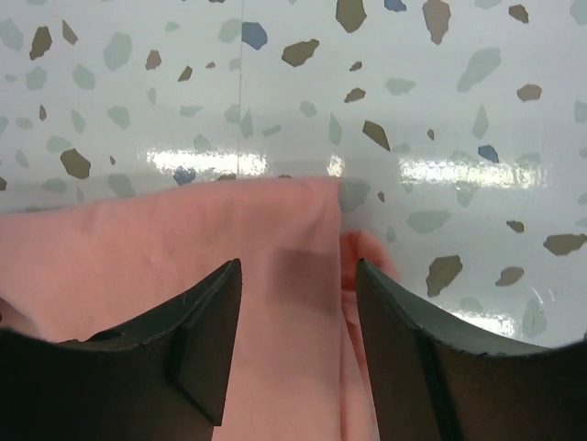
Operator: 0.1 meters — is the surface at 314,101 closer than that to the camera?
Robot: no
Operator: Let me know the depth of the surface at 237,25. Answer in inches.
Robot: 7.3 inches
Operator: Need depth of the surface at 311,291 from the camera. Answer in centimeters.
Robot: 16.5 centimeters
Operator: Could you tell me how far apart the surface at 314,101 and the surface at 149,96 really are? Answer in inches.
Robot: 3.6 inches
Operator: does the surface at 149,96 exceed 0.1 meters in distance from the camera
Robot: yes
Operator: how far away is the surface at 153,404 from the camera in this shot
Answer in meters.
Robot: 0.063 meters
